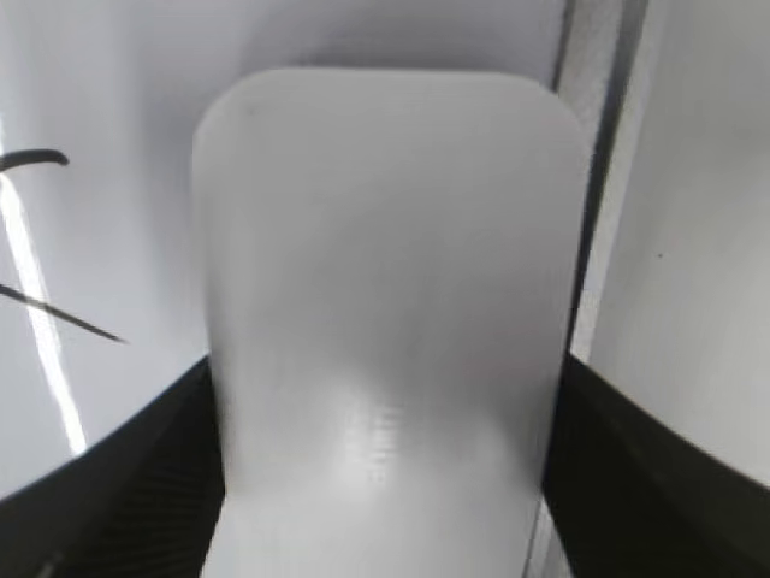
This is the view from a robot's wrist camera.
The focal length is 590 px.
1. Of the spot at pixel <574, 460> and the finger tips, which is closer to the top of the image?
the finger tips
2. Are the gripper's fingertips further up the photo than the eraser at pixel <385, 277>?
no
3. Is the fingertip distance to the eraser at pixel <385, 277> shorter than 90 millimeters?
yes
